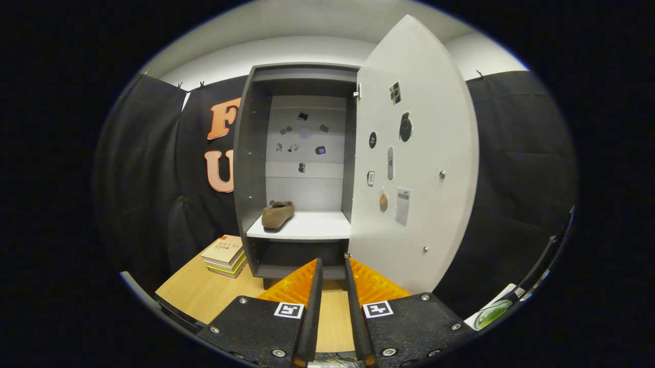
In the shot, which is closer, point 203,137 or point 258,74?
point 258,74

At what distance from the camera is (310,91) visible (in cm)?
56.4

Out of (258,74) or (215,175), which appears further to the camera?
(215,175)

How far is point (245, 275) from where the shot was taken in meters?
0.554

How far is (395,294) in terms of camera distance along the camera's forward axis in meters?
0.080

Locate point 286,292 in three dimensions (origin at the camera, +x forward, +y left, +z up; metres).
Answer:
(0.084, 0.028, -0.074)

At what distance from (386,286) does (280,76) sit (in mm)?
616

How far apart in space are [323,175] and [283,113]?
1.192 feet

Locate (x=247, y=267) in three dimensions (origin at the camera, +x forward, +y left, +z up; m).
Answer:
(0.618, 0.382, -0.398)

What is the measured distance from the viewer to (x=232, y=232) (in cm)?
91.0

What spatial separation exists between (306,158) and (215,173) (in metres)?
0.626

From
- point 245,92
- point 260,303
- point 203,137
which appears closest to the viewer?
point 260,303

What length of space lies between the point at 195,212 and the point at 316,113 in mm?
1012

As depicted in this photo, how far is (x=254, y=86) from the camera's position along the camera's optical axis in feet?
1.264

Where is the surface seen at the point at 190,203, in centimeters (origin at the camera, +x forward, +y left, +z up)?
(81.0, 93.1, -9.8)

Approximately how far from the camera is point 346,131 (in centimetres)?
66.6

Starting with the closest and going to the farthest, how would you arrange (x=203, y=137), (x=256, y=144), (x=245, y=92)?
(x=245, y=92) → (x=256, y=144) → (x=203, y=137)

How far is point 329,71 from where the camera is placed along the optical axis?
41.8cm

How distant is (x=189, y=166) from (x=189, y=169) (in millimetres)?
19

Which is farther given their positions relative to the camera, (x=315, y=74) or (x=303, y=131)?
(x=303, y=131)

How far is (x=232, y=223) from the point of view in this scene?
90.1cm

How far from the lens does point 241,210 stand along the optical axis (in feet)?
1.361

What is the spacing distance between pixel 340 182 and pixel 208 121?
0.979 m
